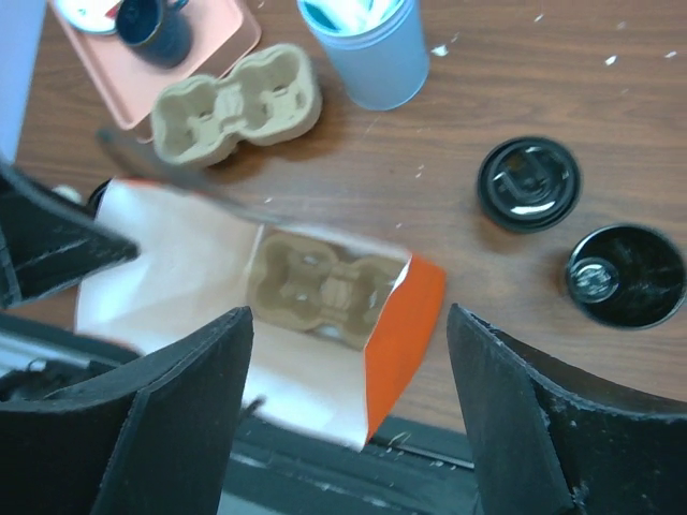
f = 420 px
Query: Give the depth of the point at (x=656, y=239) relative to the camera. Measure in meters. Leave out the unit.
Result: 0.345
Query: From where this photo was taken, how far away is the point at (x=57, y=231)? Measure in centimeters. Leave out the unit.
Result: 25.4
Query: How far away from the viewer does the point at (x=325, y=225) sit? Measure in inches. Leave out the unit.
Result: 20.8
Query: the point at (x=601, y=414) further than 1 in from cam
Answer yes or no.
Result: Yes.
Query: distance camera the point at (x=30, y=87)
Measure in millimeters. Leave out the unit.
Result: 676
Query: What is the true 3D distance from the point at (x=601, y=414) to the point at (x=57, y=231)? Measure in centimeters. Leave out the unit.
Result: 29.2
